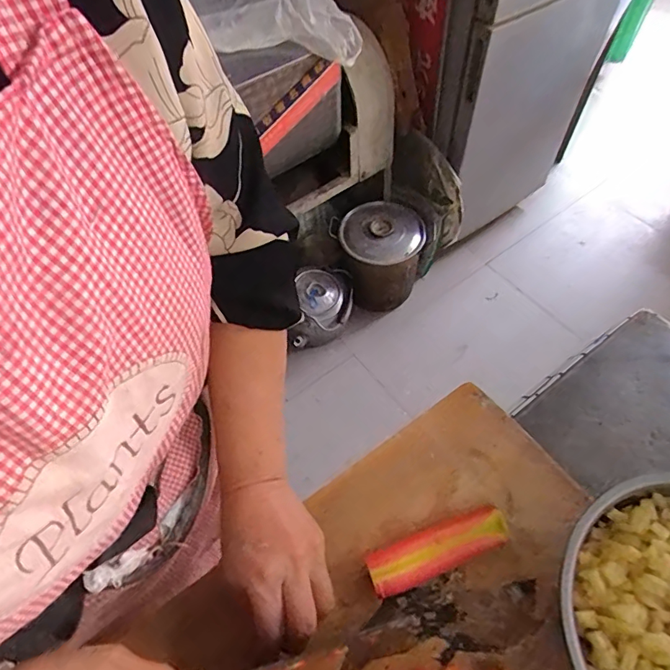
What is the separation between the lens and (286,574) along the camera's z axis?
0.345 meters

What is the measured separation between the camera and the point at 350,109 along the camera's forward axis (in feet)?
4.152

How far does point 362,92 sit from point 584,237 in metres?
1.138

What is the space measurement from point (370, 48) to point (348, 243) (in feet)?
1.712

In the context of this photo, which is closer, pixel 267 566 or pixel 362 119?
pixel 267 566

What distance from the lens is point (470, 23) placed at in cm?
109.0

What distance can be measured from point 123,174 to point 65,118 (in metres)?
0.029

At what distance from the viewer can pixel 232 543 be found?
0.358m

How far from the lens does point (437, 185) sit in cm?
144.9

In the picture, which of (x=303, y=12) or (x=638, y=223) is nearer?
(x=303, y=12)

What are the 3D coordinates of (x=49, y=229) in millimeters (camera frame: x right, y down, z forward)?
(-102, -38, 169)

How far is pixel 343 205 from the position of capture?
4.815 ft

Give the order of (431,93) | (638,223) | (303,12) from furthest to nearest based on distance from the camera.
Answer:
(638,223) > (431,93) > (303,12)

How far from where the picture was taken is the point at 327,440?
146.8 cm

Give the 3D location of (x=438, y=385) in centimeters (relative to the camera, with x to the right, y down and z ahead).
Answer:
(32.5, 15.9, 148.7)

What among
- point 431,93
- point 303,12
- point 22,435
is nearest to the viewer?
point 22,435

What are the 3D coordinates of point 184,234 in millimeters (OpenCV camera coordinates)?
(-75, -50, 236)

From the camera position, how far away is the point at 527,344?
158.4 cm

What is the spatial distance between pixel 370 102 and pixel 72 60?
1.245 meters

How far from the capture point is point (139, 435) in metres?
0.234

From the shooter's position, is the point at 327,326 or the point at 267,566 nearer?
the point at 267,566

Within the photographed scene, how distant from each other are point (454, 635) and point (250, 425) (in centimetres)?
24.6

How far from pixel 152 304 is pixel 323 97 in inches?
43.23
